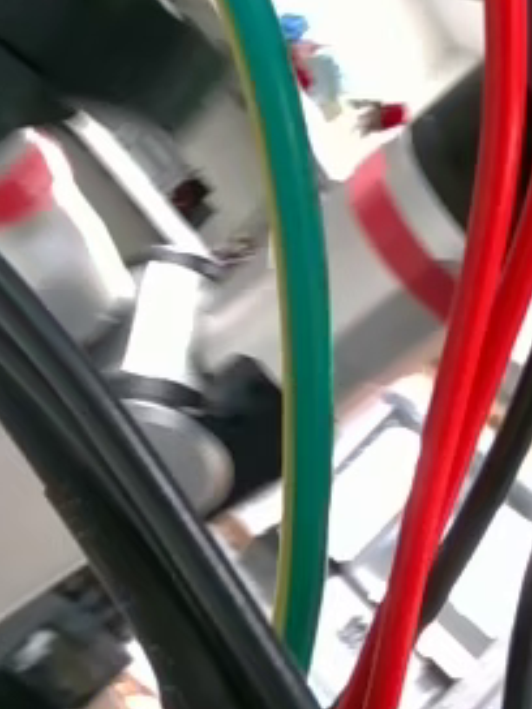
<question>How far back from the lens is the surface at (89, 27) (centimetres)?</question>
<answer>I'd say 24.4 centimetres.</answer>
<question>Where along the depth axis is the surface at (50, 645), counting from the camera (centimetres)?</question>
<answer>About 249.4 centimetres from the camera.</answer>
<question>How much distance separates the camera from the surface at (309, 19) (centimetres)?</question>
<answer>That's 311.1 centimetres.</answer>
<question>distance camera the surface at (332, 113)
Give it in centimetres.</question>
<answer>299.0 centimetres, roughly.</answer>
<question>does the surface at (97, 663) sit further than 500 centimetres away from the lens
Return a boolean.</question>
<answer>False</answer>
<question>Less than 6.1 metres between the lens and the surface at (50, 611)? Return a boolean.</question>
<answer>True</answer>
